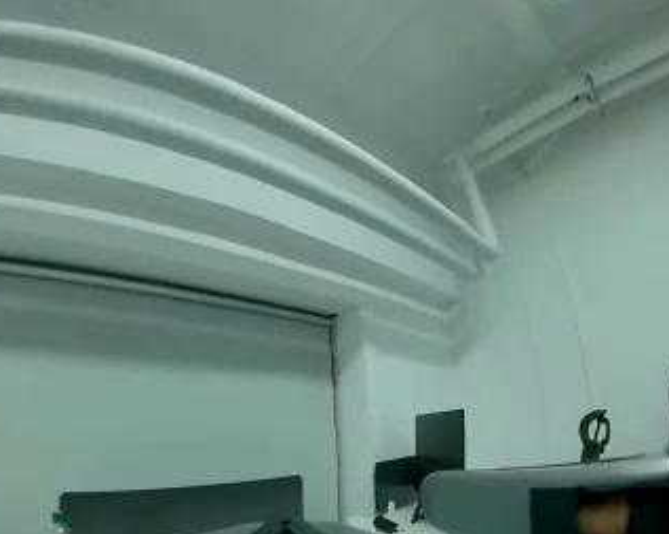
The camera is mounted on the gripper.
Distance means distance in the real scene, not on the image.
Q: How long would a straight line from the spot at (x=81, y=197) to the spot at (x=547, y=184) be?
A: 2.7 meters.
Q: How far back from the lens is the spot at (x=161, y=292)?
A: 1.2 meters.
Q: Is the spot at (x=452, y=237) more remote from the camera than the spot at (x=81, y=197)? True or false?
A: True.
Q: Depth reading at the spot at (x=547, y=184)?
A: 2.2 meters.
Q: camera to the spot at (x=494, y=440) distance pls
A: 1.8 meters.
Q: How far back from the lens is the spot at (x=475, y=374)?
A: 2.1 meters.
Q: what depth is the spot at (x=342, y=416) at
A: 1.5 meters.
